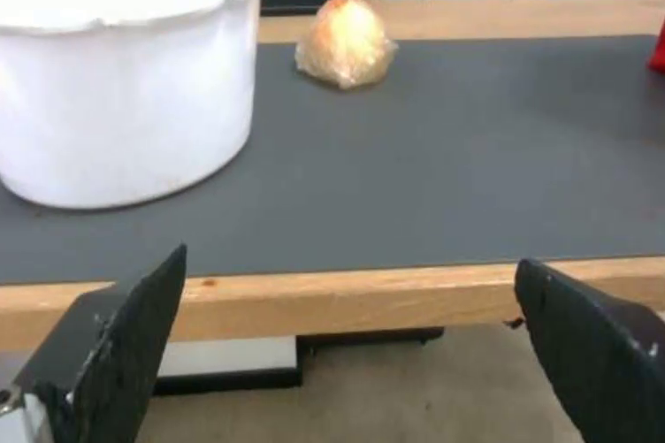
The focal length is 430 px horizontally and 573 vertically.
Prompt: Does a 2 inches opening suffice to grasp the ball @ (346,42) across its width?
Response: No.

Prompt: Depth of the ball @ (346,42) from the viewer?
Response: It's 41.8 centimetres away.

